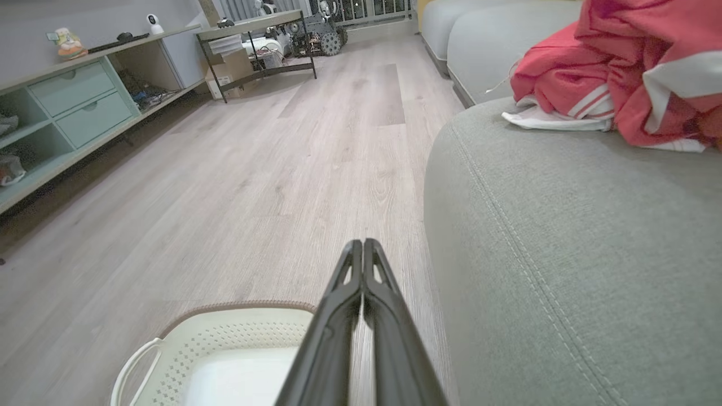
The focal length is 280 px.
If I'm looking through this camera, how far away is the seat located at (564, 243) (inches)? 9.2
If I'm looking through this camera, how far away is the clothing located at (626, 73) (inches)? 10.1
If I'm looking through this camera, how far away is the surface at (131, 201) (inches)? 46.3
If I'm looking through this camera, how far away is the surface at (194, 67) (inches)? 80.2
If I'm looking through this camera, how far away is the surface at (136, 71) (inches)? 74.9
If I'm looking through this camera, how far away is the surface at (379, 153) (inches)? 45.2
